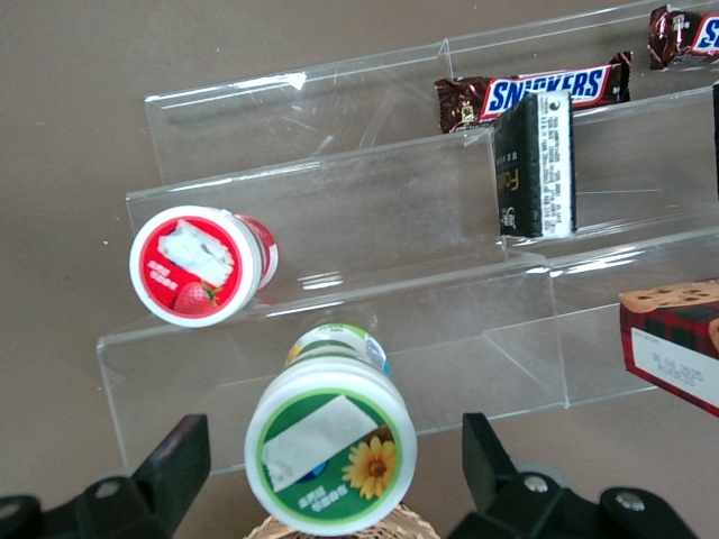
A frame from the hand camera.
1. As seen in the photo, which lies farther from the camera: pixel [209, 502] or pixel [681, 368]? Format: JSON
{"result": "pixel [209, 502]"}
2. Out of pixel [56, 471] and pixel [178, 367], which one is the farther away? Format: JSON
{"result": "pixel [56, 471]"}
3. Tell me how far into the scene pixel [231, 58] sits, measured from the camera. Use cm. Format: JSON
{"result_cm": 34.7}
